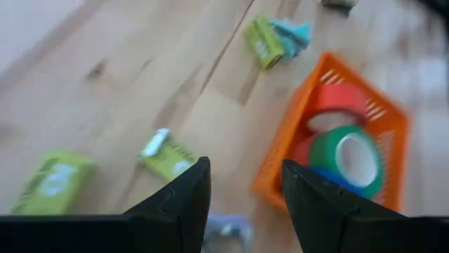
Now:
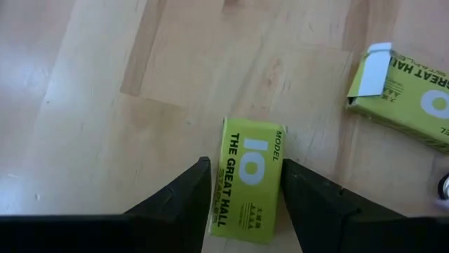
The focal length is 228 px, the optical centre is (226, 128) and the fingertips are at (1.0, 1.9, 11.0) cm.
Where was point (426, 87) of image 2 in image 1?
[179, 159]
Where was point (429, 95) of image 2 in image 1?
[179, 164]
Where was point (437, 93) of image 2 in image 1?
[183, 164]
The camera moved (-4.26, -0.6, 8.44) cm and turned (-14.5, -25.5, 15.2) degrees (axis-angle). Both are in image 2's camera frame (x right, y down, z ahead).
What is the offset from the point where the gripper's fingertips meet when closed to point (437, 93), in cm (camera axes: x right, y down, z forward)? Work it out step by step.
Match in image 1: (183, 164)
Lens distortion: small
With the camera's turn undone = (183, 164) rotated by (14.5, 25.5, -15.2) degrees = (289, 102)
Disparity in x = 289 - 437 = -148 px
Pixels from centre = 289 - 226 = 63 px
Depth = (focal length × move right - pixels from centre × move ahead) / disparity = (228 × (-4.26) - 63 × 8.44) / (-148) = (-971.28 - 531.72) / (-148) = -1503 / (-148) = 10.2 cm
Right of the camera ≈ 9.6 cm
Down from the camera ≈ -1.6 cm
From the fingertips = (right, down, depth) - fingertips = (9.6, -1.6, 10.2) - (1.0, 1.9, 11.0) = (8.6, -3.5, -0.8) cm
Would the fingertips close on that exact spot? no
